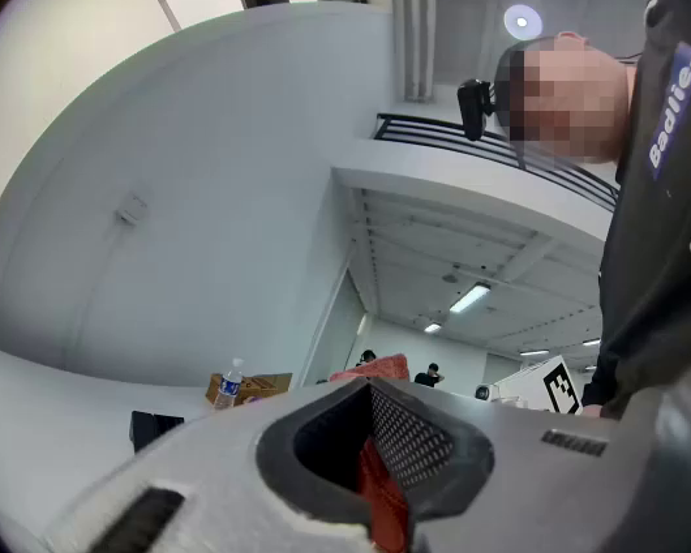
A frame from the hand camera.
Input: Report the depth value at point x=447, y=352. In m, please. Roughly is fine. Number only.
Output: 4.15
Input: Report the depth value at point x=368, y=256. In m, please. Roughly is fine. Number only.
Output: 2.94
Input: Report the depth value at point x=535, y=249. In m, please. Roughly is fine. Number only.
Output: 1.48
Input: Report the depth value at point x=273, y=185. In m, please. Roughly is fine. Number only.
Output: 1.03
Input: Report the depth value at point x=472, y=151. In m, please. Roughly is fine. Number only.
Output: 1.59
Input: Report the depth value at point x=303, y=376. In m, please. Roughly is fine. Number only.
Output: 1.93
